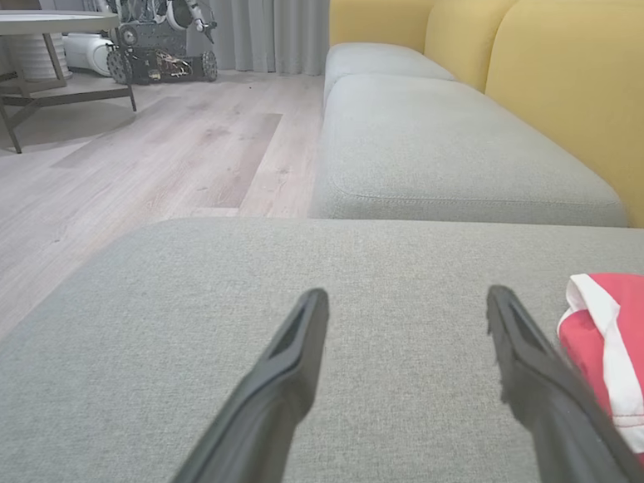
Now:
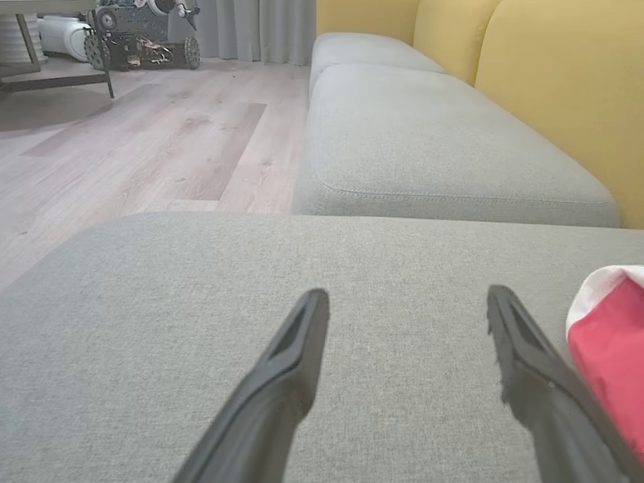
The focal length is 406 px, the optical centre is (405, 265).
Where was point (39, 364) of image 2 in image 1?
[96, 350]
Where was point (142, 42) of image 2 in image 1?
[162, 57]
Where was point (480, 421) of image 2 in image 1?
[486, 398]
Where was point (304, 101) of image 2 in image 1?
[319, 110]
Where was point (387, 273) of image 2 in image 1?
[401, 270]
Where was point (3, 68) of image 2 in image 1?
[31, 84]
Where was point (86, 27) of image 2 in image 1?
[108, 44]
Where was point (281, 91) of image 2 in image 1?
[296, 100]
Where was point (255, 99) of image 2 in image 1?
[271, 109]
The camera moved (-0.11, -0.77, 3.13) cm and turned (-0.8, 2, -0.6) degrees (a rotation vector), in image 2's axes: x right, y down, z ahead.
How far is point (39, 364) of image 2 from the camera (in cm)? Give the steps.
Same point in image 1: (96, 350)
Lens distortion: too large to triangulate
Estimated depth ~ 24.8 cm
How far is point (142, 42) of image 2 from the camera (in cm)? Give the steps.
Same point in image 1: (162, 57)
Lens distortion: too large to triangulate
Estimated depth ~ 259.5 cm
